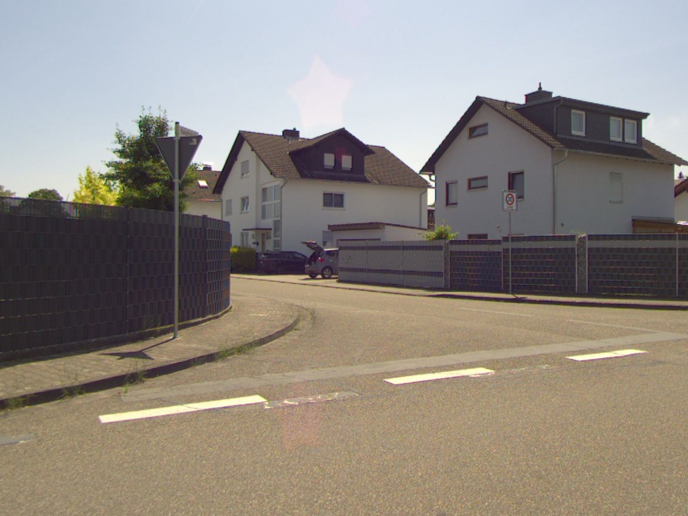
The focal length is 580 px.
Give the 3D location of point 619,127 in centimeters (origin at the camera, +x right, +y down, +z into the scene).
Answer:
(1353, -620, 2842)

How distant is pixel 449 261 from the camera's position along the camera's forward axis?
2213 centimetres

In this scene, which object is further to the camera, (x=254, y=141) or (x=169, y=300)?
(x=254, y=141)

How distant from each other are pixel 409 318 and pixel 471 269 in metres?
11.4

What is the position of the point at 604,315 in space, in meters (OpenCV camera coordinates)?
(5.11, 1.08, 11.45)

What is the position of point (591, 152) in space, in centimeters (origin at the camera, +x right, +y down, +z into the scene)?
(1132, -462, 2648)

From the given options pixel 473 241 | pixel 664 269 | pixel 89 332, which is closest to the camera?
pixel 89 332

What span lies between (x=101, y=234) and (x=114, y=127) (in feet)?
43.5

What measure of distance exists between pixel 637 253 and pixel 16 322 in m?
17.2

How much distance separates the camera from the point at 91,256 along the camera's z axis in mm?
7986

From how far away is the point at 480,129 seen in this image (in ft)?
93.4

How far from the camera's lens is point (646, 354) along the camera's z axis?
760 centimetres

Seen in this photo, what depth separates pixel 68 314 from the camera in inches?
302

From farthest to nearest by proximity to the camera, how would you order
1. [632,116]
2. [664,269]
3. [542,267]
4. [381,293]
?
[632,116]
[542,267]
[664,269]
[381,293]

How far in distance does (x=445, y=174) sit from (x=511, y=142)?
485 centimetres

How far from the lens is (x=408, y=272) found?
2418cm

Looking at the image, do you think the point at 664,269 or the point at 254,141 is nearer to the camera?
the point at 664,269

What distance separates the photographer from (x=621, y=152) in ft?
90.6

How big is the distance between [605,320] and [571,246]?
876 cm

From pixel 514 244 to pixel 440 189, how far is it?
38.1 ft

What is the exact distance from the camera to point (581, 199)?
1033 inches

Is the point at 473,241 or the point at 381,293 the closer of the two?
the point at 381,293

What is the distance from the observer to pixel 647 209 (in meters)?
28.8
